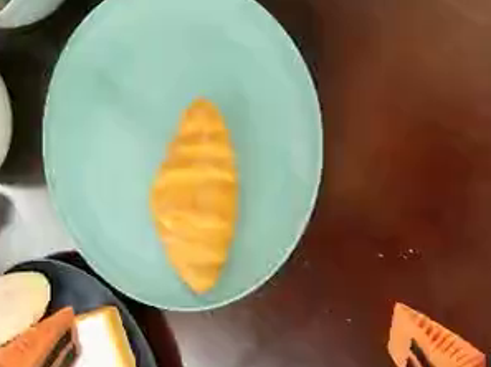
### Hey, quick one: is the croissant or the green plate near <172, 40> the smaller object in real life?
the croissant

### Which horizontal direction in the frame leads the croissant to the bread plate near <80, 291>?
left

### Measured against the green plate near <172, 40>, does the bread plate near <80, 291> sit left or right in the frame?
left

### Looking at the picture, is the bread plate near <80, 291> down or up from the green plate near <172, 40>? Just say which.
down

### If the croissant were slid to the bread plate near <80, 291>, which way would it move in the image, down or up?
down

